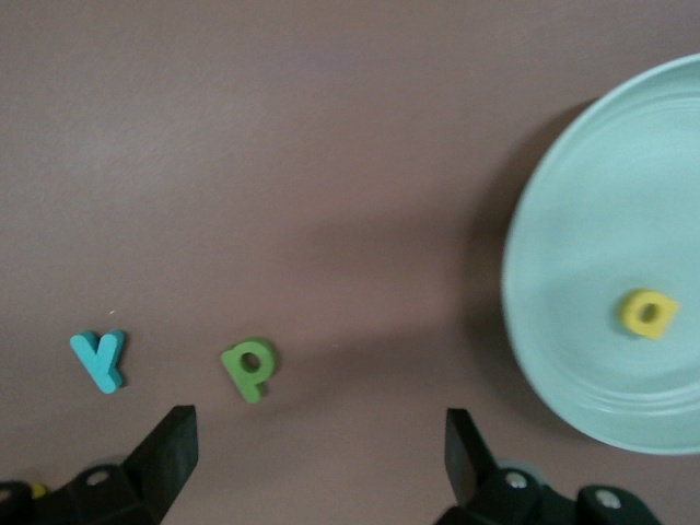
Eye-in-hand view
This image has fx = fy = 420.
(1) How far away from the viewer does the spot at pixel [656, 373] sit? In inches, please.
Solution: 9.3 in.
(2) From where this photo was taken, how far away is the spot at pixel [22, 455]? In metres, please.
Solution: 0.233 m.
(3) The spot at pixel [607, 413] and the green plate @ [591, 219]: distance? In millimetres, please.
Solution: 108 mm.
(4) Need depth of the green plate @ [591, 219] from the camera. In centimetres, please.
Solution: 21.7 cm.
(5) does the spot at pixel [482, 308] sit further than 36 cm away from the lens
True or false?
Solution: False.
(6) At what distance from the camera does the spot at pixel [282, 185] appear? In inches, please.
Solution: 8.3 in.
